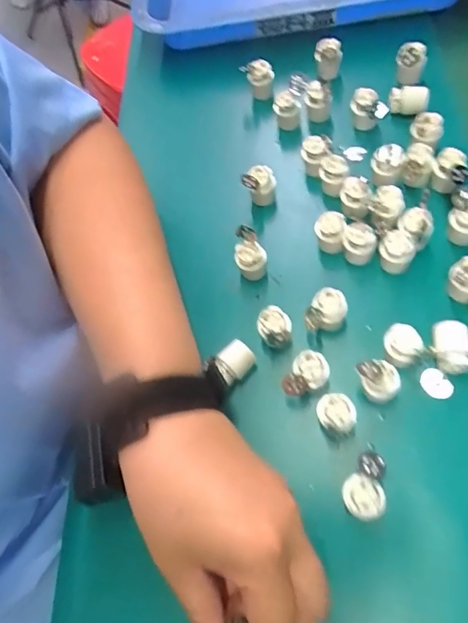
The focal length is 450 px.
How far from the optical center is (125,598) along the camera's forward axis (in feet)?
0.918

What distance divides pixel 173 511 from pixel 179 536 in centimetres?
1.1

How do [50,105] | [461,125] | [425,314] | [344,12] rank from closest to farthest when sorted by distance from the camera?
[50,105] → [425,314] → [461,125] → [344,12]

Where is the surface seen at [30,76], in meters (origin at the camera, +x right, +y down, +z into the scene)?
(-0.121, -0.139, 0.265)

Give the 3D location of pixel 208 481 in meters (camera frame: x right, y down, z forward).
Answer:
(-0.012, 0.077, 0.205)

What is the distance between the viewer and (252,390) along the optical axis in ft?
1.021

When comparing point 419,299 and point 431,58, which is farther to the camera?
point 431,58

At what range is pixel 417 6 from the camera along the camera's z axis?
0.415 m

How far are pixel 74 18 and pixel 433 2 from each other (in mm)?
1836

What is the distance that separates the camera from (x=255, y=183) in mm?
336

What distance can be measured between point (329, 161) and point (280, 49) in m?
0.208

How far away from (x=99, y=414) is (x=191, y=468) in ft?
0.226

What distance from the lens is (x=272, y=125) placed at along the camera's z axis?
0.396 meters

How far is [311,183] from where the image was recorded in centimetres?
35.7

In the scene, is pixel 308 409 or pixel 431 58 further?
pixel 431 58

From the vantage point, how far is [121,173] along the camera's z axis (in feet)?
0.988

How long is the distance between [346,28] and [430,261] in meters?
0.267

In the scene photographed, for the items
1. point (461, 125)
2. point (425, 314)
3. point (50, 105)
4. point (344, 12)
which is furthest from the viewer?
point (344, 12)

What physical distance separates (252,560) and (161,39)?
48.0 cm

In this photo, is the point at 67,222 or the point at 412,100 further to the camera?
the point at 412,100

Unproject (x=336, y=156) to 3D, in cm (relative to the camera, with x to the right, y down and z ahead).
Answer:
(7.7, -11.7, 33.4)

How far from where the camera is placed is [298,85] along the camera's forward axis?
36.7 cm

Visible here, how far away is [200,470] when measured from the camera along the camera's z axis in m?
0.207
